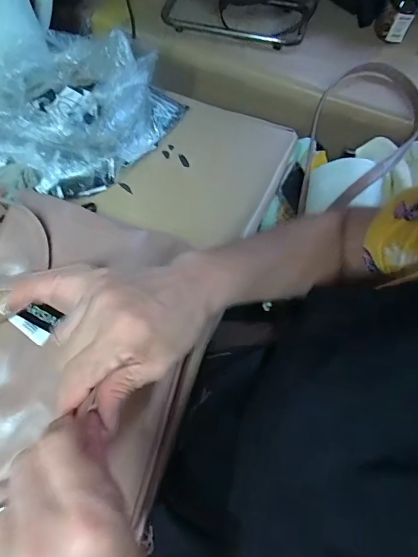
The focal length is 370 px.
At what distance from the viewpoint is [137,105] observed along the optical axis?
500 millimetres

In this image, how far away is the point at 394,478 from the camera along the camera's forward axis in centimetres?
20.3

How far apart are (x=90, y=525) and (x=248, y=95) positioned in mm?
787

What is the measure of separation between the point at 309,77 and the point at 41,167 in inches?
22.89

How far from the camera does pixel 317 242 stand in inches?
14.06

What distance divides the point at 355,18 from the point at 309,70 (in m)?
0.180

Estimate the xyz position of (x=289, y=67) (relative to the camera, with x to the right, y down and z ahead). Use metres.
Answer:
(0.159, -0.426, 0.757)

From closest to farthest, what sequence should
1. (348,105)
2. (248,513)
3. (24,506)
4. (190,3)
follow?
1. (24,506)
2. (248,513)
3. (348,105)
4. (190,3)

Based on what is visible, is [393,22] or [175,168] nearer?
[175,168]

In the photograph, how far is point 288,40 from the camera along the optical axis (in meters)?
0.745

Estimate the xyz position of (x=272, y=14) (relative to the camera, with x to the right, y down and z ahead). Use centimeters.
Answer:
(13.4, -56.5, 80.2)

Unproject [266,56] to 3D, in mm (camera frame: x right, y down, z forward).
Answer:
(113, -447, 752)

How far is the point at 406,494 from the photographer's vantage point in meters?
0.196

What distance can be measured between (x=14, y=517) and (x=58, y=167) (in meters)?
0.434

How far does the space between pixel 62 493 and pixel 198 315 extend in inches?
4.98

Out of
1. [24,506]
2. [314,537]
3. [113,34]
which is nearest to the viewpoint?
[24,506]

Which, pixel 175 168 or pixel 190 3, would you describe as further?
pixel 190 3

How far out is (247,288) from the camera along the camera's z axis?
28.8cm

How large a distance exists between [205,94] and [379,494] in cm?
77.8

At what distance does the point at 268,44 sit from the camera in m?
0.744

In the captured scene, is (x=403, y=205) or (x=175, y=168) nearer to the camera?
(x=403, y=205)

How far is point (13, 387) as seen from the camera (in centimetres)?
38.3

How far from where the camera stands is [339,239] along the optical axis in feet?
1.185
